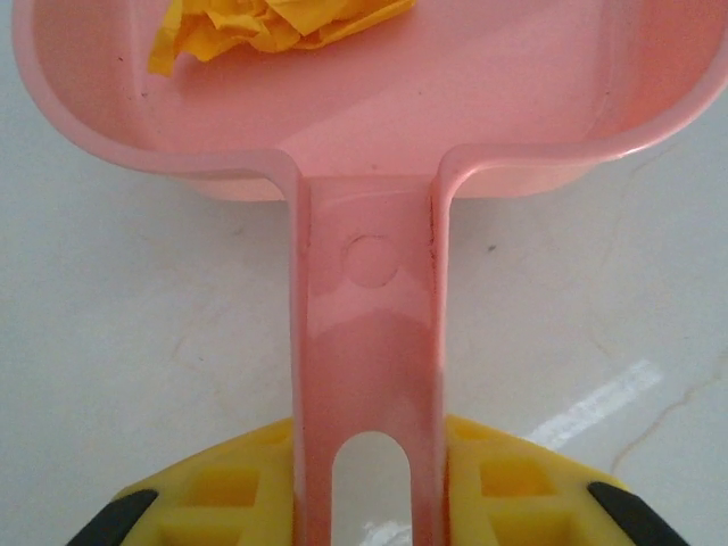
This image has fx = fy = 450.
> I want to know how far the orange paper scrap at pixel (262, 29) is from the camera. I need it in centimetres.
11.6cm or so.
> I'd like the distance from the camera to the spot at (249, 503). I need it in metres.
That's 0.070m.
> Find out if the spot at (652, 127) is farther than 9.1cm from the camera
no
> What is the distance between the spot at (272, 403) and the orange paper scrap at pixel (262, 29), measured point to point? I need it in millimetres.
Best guess: 108mm.
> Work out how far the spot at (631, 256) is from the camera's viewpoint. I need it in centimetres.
Roughly 15.3cm from the viewpoint.
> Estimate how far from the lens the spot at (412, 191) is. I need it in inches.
Estimated at 2.9in.
